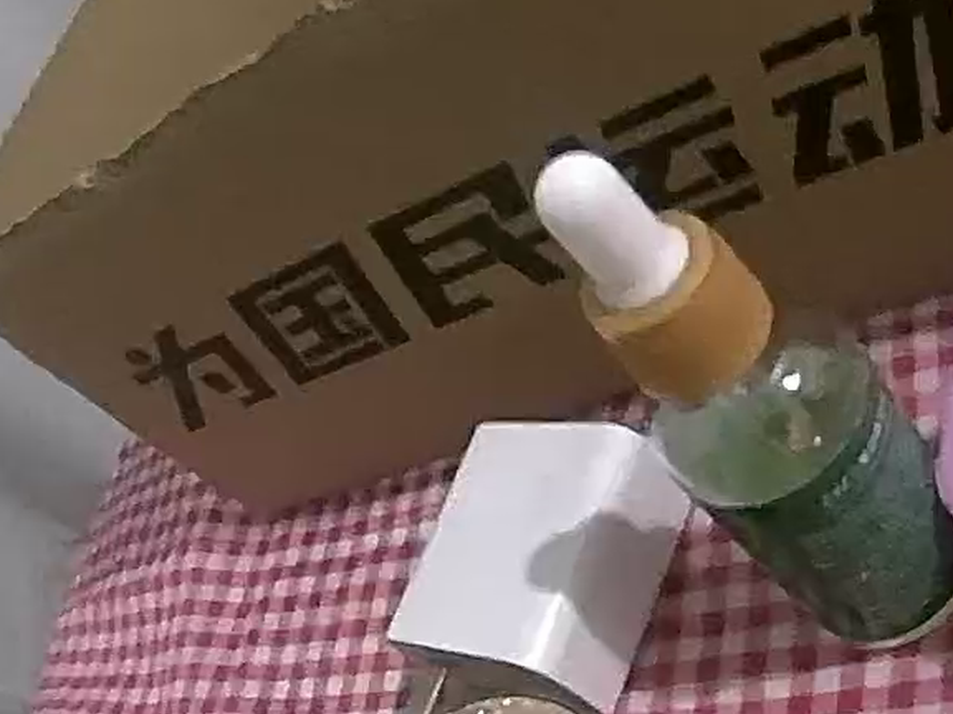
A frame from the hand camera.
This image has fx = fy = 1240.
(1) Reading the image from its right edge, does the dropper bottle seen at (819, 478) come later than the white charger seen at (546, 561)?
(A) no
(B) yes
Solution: A
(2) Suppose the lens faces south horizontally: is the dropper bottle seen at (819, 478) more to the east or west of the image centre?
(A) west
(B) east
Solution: A
